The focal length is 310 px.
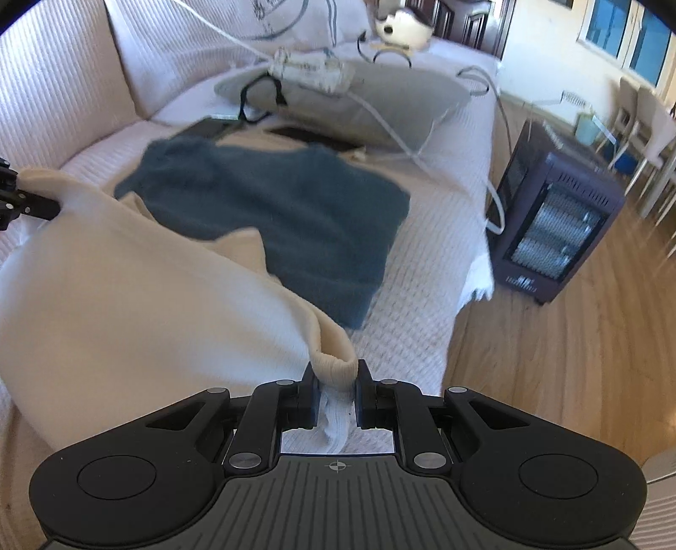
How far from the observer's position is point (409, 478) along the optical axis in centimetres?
5.1

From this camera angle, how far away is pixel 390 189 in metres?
0.238

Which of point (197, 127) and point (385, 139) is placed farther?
point (197, 127)

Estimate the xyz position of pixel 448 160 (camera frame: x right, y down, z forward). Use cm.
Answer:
(15.0, -18.4, 39.2)

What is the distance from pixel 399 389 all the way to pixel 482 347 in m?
0.694

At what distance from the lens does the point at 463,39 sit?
2187mm

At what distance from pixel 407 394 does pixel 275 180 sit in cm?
22.6

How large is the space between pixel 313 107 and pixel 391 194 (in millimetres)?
258

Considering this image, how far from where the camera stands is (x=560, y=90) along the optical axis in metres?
2.020

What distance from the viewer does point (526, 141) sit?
61.4 cm

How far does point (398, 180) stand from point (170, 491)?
0.337 meters

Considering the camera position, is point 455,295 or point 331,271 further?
point 455,295

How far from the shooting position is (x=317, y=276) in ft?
0.713

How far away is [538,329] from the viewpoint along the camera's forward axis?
2.436ft

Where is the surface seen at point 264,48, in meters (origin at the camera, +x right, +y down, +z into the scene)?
(-0.204, -0.664, 0.644)

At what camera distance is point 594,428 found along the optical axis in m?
0.571

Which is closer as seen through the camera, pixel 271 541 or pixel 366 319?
pixel 271 541

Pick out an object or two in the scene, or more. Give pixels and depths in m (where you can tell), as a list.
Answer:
- heater [553, 223]: 0.595 m
- cream sweater [139, 305]
- blue sweater [274, 216]: 0.244 m
